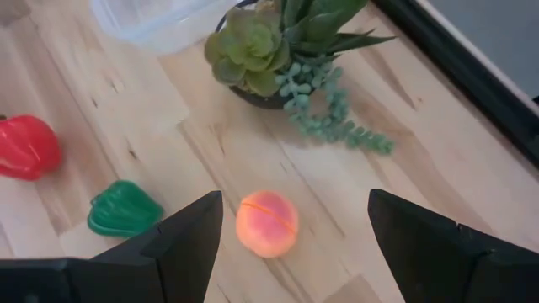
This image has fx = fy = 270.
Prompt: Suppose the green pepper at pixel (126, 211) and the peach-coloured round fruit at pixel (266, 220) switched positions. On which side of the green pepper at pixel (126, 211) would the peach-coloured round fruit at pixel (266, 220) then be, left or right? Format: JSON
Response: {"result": "left"}

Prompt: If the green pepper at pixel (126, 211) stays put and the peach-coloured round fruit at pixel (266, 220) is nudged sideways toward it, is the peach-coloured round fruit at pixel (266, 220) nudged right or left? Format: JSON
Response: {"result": "left"}

